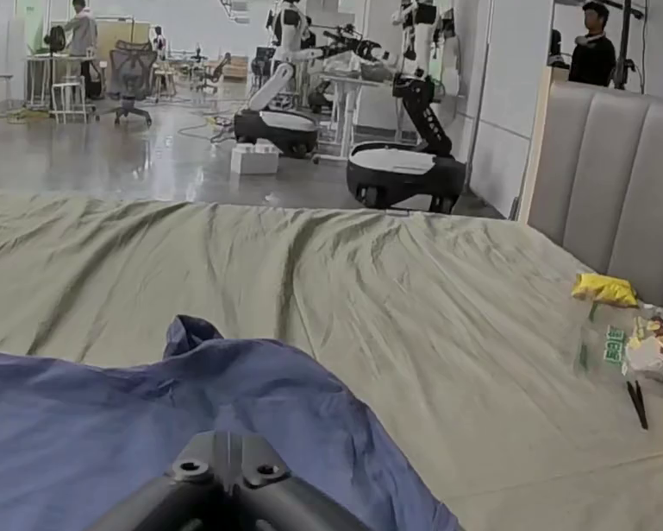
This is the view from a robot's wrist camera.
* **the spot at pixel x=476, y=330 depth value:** 2.1 ft
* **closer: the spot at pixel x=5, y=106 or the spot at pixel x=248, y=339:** The spot at pixel x=248, y=339
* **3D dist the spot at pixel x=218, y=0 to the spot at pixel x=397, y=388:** 23.6 ft
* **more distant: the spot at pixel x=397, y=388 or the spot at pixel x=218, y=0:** The spot at pixel x=218, y=0
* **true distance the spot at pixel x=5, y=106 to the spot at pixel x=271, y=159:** 14.5 ft
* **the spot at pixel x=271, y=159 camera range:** 11.2 ft
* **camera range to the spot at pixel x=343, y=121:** 14.8 ft
